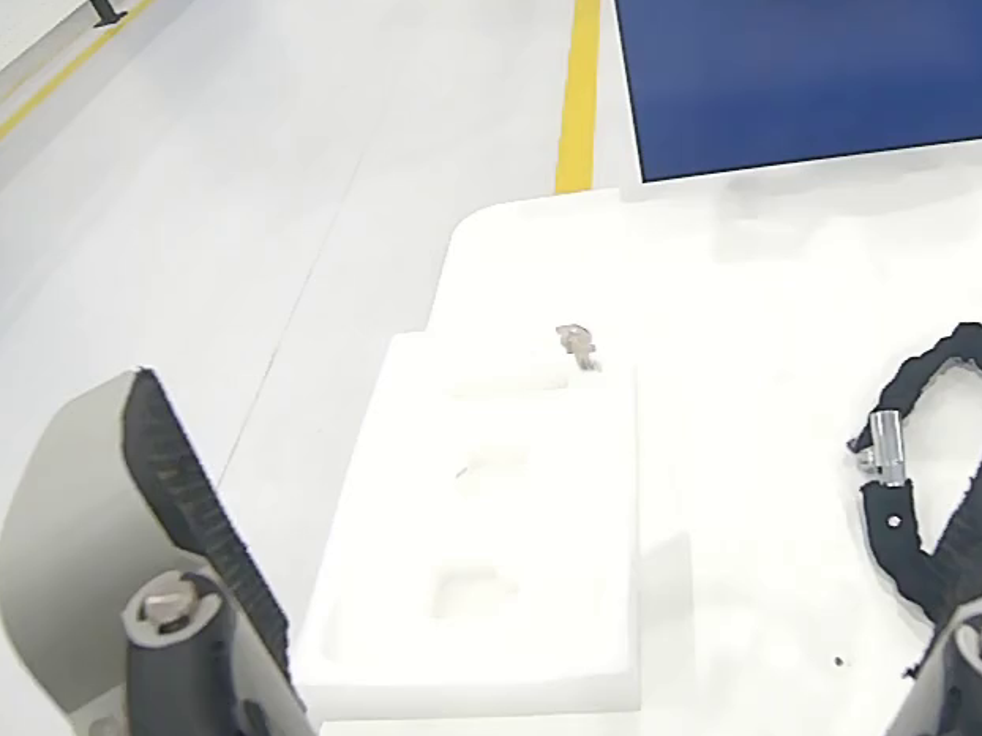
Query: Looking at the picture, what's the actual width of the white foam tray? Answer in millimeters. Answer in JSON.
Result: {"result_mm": 202}
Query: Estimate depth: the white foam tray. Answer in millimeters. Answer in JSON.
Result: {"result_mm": 474}
